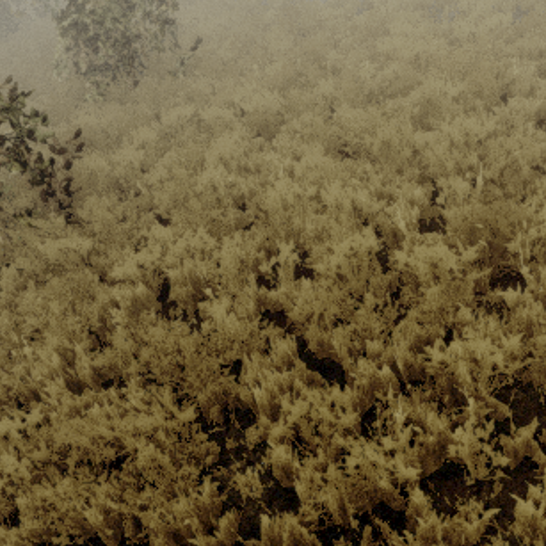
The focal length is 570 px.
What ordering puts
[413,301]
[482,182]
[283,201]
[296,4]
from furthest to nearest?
[296,4]
[283,201]
[482,182]
[413,301]

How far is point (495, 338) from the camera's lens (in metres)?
4.06

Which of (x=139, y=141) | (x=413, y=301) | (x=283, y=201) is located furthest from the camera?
(x=139, y=141)

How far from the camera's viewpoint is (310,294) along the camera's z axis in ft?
16.4

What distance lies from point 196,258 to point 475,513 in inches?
138

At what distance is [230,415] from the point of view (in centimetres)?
445

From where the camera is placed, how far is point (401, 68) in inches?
351

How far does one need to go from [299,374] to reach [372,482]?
1031 mm

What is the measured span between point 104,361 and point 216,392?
45.4 inches

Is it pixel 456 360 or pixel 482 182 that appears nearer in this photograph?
pixel 456 360

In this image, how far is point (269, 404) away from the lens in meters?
4.26

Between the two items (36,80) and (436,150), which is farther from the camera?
(36,80)

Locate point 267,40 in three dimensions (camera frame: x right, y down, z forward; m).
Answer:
(-0.09, -4.97, 11.92)

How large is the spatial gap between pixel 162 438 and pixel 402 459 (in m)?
1.54

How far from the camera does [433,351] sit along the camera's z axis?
12.1ft

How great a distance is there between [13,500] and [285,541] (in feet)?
7.43

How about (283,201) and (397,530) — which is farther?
(283,201)

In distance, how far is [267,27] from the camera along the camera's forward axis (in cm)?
1424

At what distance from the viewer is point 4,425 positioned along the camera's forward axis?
4302mm

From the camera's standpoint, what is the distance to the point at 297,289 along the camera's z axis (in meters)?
5.45

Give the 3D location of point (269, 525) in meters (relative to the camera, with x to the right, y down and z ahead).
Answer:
(-0.01, 1.62, 3.74)

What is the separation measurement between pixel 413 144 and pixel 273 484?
461cm

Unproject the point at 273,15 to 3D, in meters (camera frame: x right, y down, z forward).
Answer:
(0.03, -6.45, 13.95)
